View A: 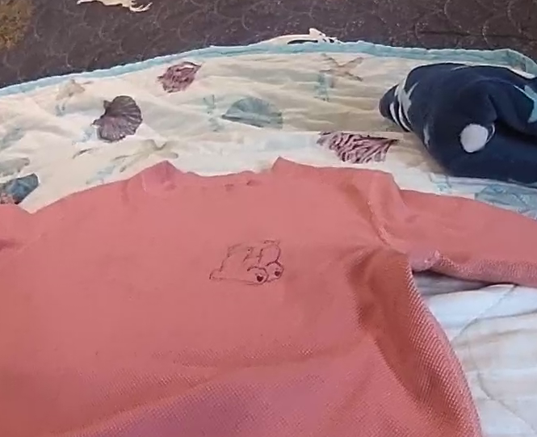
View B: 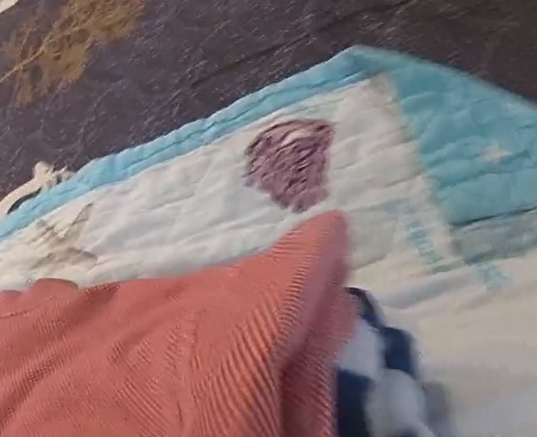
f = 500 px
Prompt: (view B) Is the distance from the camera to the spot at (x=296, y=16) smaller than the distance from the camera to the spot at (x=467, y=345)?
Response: No

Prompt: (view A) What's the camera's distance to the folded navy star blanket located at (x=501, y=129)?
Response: Depth: 17.3 inches.

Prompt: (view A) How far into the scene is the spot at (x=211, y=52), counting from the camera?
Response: 39.1 inches from the camera.

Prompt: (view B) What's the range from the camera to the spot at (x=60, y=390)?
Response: That's 5.7 inches.

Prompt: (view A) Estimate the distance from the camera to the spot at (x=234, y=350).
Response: 10.0 inches, roughly.

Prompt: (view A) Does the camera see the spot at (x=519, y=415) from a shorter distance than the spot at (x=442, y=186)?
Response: Yes

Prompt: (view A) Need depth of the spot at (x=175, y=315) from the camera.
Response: Its depth is about 11.5 inches.

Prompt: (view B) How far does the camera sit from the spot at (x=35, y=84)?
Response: Around 27.1 inches.

